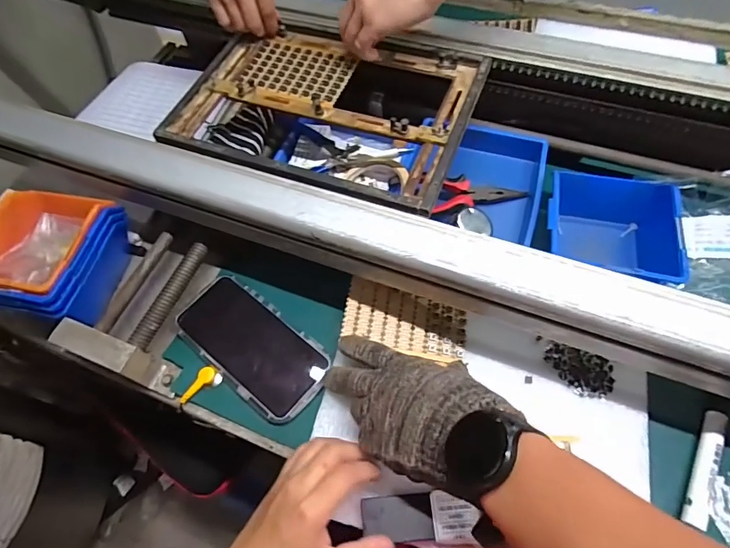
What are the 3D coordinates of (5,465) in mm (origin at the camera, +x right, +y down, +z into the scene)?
(-562, 299, 688)

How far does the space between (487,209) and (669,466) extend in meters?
0.294

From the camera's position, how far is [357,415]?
35.6 cm

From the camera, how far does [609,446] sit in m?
0.375

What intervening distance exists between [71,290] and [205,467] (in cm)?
29.6

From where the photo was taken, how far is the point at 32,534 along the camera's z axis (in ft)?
3.041

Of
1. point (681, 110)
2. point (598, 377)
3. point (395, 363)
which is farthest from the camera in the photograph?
point (681, 110)

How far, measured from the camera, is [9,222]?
47.7 cm

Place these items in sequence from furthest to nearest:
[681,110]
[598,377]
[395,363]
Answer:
[681,110], [598,377], [395,363]

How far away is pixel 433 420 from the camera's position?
0.299m

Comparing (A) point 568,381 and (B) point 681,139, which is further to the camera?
(B) point 681,139

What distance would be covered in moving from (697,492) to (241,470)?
1.623ft

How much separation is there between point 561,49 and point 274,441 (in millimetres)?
504

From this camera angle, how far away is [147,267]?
477 mm

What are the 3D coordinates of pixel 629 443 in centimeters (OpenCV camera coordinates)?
(22.7, 14.5, 37.8)

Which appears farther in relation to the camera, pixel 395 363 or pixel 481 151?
pixel 481 151

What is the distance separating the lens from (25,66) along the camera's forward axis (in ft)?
3.421

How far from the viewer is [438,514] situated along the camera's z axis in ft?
1.140

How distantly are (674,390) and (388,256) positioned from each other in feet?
0.944

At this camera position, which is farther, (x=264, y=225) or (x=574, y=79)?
(x=574, y=79)

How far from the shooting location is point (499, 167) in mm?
539

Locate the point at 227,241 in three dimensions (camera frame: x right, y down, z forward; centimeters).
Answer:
(-15.1, -3.6, 48.1)

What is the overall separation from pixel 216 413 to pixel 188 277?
5.72 inches
